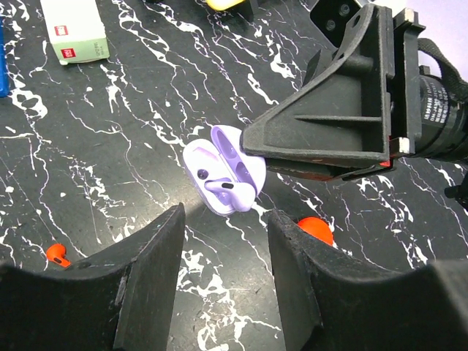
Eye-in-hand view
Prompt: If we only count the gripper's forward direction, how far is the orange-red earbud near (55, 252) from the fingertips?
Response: 1.4 inches.

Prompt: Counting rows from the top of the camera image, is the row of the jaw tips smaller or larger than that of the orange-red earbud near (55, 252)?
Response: Smaller.

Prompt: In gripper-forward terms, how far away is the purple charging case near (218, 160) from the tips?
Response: 1.4 inches.

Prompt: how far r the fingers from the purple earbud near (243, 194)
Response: 0.6 inches.

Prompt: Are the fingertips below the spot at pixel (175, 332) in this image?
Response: No.

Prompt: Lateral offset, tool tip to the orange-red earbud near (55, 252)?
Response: 6.4 inches to the left.

